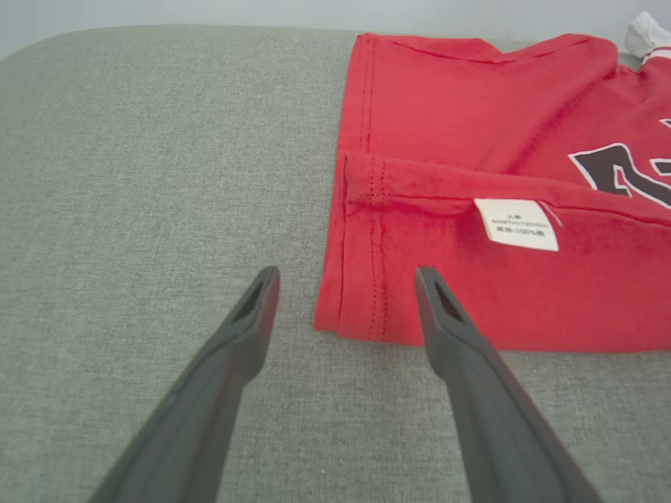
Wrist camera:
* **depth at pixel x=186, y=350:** 137 millimetres
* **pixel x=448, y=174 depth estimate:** 143 millimetres
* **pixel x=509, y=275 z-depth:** 147 millimetres
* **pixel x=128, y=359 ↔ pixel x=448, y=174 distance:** 151 millimetres
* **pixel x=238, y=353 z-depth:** 77 millimetres
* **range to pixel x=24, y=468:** 121 millimetres
